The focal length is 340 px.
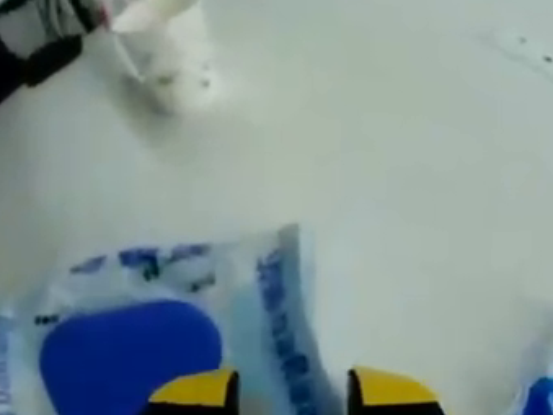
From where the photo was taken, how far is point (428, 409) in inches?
2.98

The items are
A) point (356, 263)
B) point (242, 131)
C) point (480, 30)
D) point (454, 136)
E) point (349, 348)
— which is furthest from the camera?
point (480, 30)

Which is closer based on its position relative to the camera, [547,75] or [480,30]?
[547,75]

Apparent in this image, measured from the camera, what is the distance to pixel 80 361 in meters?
0.143

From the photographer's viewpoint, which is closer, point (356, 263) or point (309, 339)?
point (309, 339)

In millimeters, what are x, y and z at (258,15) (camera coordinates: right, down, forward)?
(-19, -201, 324)

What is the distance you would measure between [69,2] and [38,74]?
1260 mm

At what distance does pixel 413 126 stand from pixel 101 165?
21.8cm

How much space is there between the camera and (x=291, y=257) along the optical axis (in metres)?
0.142

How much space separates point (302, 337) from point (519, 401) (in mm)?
86

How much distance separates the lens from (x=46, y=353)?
14.8 centimetres

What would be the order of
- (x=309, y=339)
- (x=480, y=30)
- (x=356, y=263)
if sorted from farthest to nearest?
(x=480, y=30) > (x=356, y=263) > (x=309, y=339)

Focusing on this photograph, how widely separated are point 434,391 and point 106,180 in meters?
0.233

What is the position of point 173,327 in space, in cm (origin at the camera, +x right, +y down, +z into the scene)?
(-4.7, 5.4, 14.6)

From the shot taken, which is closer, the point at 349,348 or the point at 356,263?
the point at 349,348

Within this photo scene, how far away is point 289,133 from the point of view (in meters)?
0.214

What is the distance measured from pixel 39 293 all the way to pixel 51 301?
0.013 meters

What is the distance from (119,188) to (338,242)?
14.7 cm

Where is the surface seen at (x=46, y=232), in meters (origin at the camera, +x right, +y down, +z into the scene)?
(-0.165, 0.017, 0.209)

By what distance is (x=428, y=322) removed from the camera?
0.446ft

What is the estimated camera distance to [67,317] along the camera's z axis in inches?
6.26

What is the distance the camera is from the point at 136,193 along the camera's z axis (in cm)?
21.0

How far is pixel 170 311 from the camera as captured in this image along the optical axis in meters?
0.151
